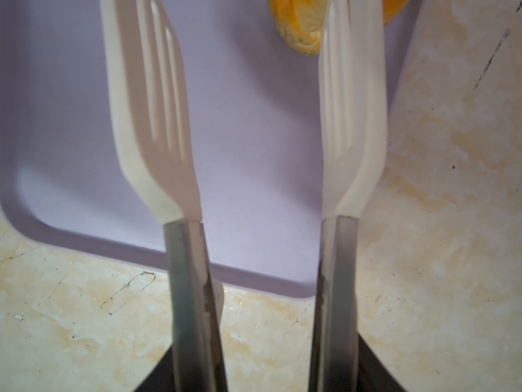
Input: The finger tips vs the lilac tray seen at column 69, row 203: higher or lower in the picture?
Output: Lower
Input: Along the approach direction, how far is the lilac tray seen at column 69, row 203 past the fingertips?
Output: About 9.0 centimetres
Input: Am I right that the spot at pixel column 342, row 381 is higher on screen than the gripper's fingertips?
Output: No
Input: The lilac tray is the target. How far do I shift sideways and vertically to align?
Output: Left 15.2 centimetres / up 0.2 centimetres
